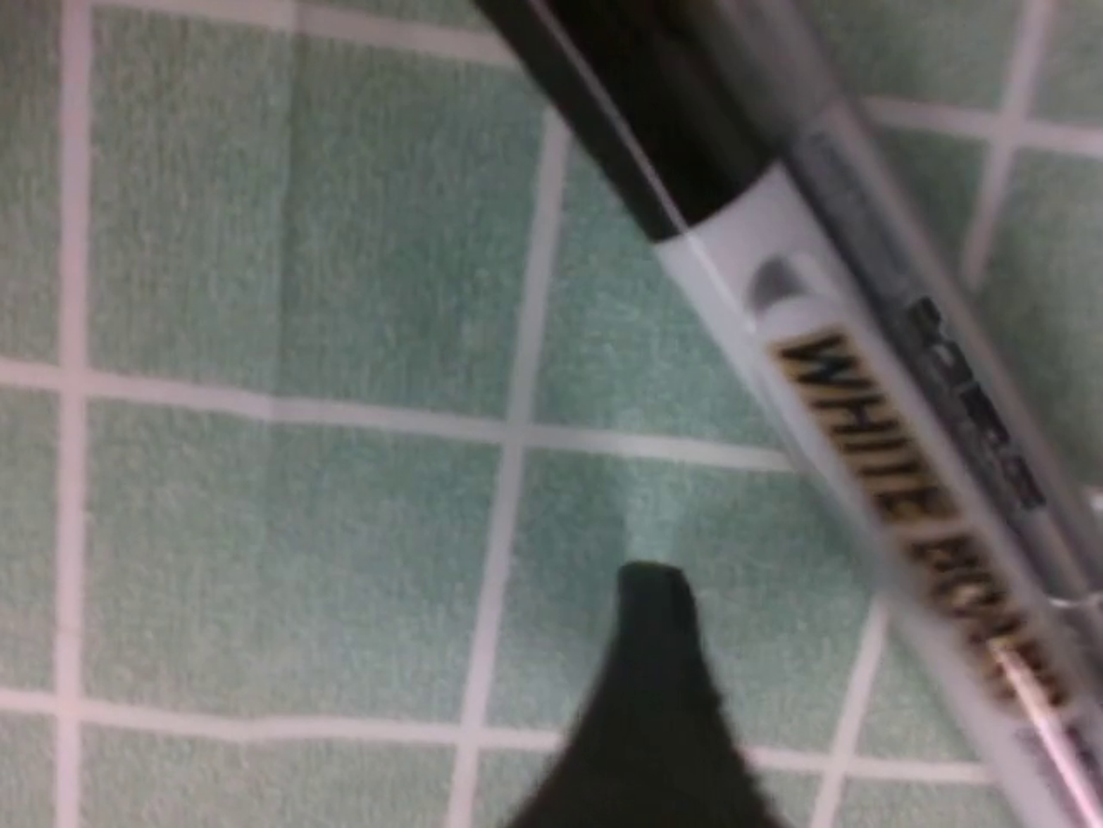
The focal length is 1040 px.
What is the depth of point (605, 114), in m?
0.093
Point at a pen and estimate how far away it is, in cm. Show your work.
Pixel: (710, 107)
Edges: (775, 422), (963, 296)
Size in pixels = √((963 - 775)² + (422 - 296)²) = 226 px
Real size ≈ 2.1 cm
Distance = focal length × real size / size in pixels = 1040 × 2.1 / 226 = 9.7 cm
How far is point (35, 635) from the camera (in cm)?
11.5
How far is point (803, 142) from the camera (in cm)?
9.5
